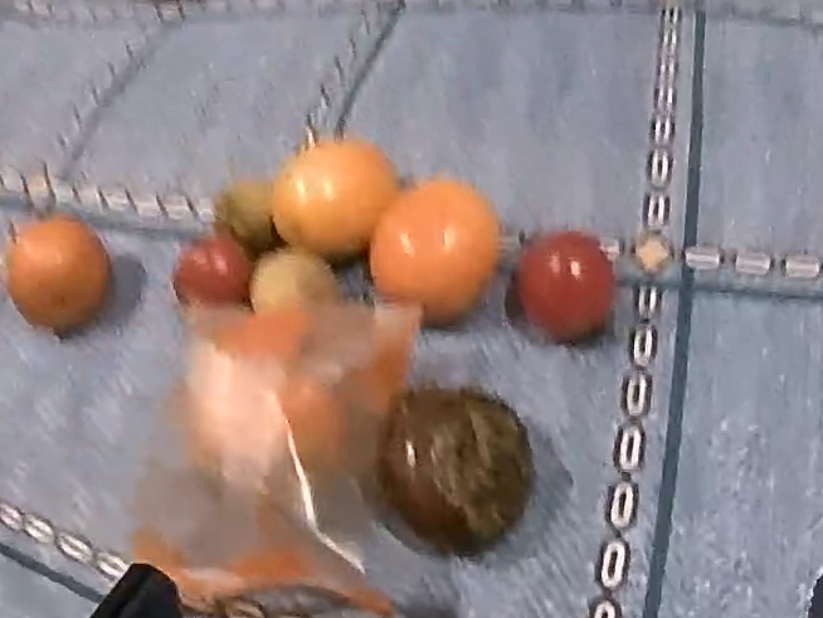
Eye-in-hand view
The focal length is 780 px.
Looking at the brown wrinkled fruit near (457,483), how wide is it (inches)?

Roughly 1.6 inches.

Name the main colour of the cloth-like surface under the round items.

Greyish blue

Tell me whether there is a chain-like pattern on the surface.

Yes, the surface has a chain-like pattern.

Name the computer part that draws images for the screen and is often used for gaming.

The graphics card (GPU)

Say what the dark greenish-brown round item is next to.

It is next to a crinkled, see-through plastic packet.

